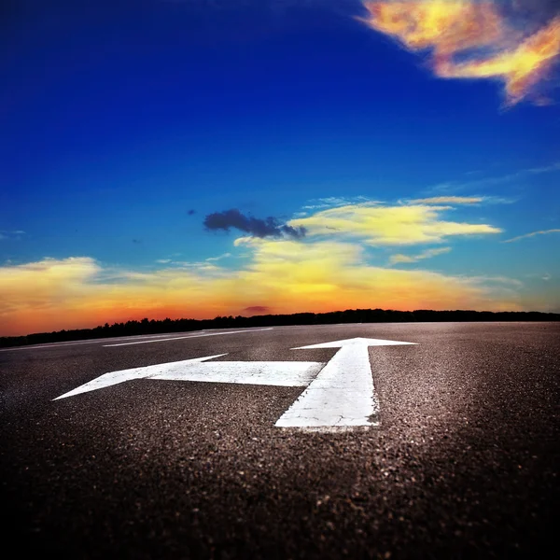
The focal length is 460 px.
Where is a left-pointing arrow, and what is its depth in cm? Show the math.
Location: (212, 374)
Edges: (55, 399), (322, 365)
Apparent size = √((322 − 55)² + (399 − 365)²) = 269 px
Actual size ≈ 96.7 cm
Depth = focal length × actual size / apparent size = 460 × 96.7 / 269 = 165.4 cm
